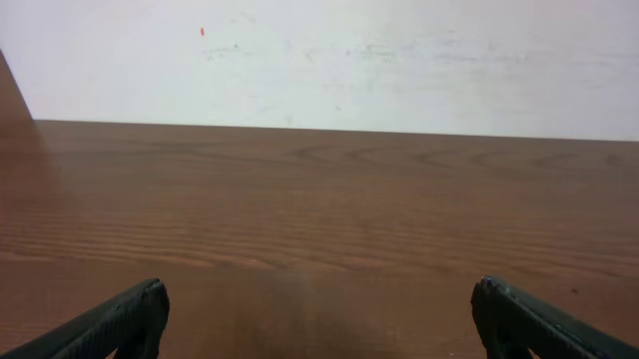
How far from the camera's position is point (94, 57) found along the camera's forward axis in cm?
57.1

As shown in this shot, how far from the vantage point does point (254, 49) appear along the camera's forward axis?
1.819 ft

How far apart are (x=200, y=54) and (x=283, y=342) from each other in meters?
0.497

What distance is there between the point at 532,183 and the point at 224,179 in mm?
454

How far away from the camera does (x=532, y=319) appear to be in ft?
0.232

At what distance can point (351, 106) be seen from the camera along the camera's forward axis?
598mm

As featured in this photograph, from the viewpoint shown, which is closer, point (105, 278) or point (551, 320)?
point (551, 320)

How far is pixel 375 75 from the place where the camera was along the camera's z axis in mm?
569

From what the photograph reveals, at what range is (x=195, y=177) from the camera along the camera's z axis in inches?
18.52

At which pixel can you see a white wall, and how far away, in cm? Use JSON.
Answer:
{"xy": [329, 60], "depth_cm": 55.8}

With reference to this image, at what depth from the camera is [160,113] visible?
2.026 ft

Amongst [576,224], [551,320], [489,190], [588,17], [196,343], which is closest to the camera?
[551,320]

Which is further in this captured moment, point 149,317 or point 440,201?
point 440,201

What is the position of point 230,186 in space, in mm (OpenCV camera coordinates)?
(-126, 9, 449)

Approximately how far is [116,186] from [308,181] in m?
0.265

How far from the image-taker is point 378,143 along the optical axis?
22.72 inches

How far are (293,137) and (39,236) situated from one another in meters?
0.377

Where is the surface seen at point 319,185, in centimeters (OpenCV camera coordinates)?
(-0.3, 0.8, 45.6)
